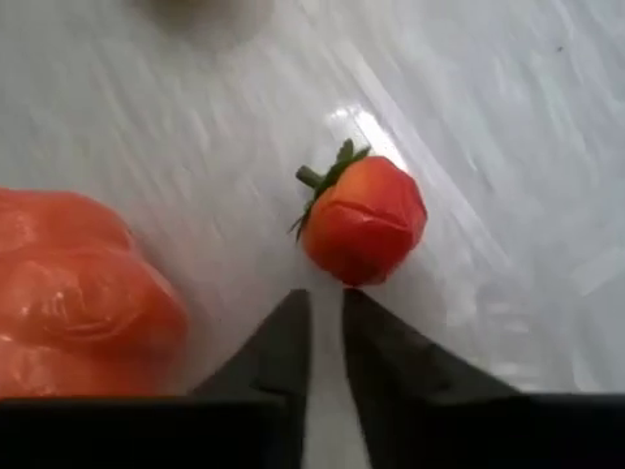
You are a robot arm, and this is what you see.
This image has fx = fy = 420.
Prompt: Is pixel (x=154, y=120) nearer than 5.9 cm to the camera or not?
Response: Nope

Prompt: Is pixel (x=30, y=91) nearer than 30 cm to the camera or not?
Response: Yep

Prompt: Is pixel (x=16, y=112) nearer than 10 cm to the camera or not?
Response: Nope

